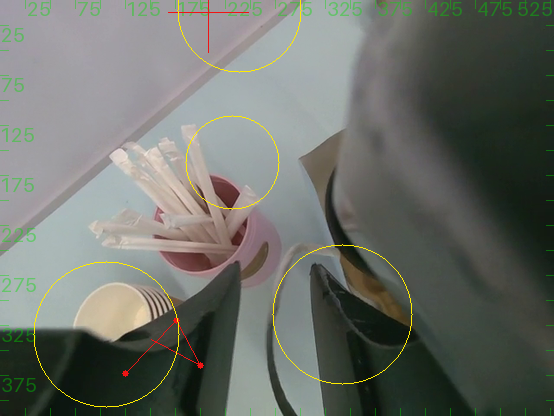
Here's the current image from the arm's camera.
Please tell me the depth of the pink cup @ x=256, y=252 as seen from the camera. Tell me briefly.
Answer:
Roughly 372 mm from the viewpoint.
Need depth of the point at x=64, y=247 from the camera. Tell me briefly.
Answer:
Roughly 541 mm from the viewpoint.
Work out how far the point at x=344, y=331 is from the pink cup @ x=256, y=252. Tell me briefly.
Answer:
Around 298 mm, point to point.
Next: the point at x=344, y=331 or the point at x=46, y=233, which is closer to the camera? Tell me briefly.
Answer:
Closer: the point at x=344, y=331
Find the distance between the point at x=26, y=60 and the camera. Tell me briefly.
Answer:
Around 415 mm.
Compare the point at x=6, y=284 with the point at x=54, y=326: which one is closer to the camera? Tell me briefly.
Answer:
Pretty sure it's the point at x=54, y=326.
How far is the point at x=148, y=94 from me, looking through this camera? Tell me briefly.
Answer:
Approximately 567 mm.
